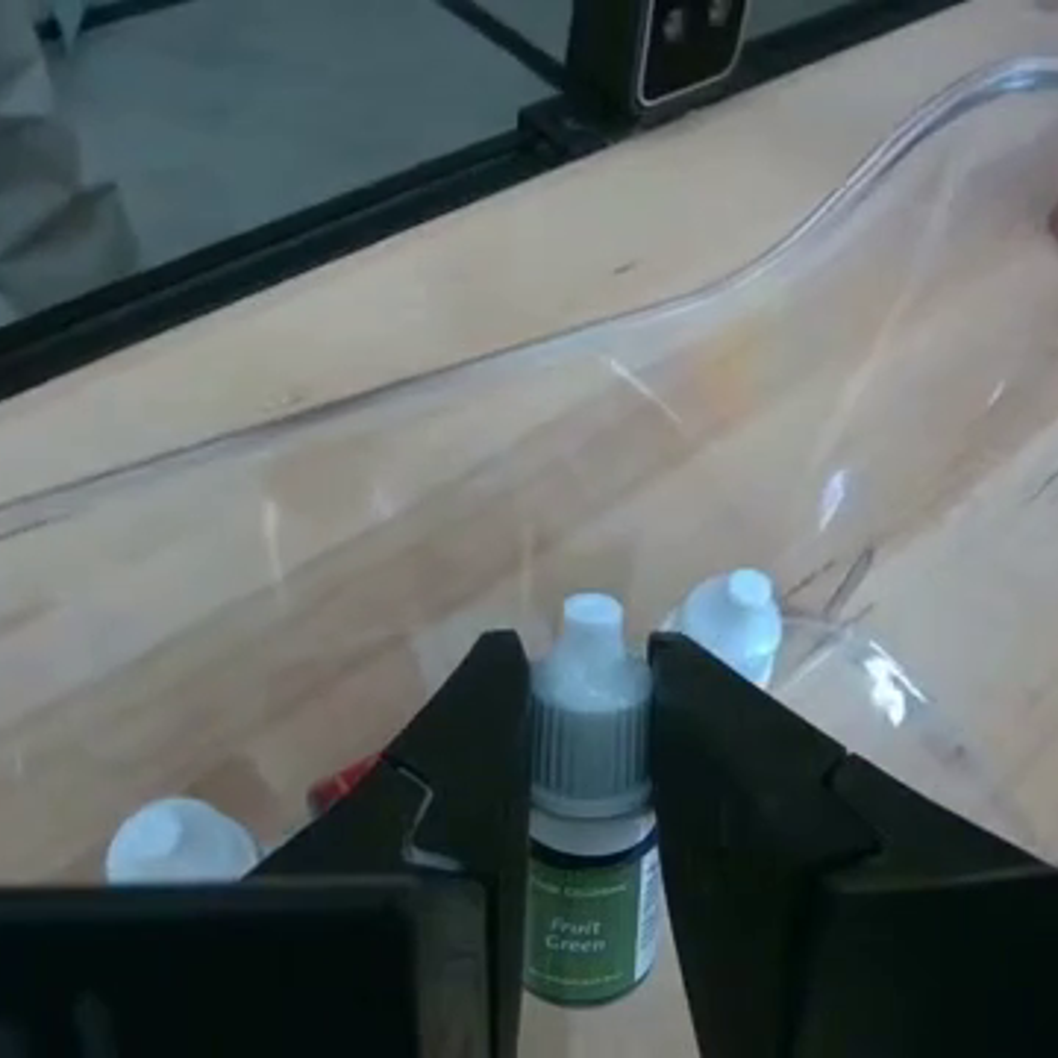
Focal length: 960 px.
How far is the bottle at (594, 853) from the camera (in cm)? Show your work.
Actual span ~ 4.4 cm
Endpoints: (590, 1004), (602, 596)
Apparent span = sqrt((602 - 590)**2 + (1004 - 596)**2) = 408 px
Depth = focal length * actual span / apparent span = 960 * 4.4 / 408 = 10.4 cm
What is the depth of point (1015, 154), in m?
0.30
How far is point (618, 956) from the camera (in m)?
0.10
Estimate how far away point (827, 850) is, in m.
0.06
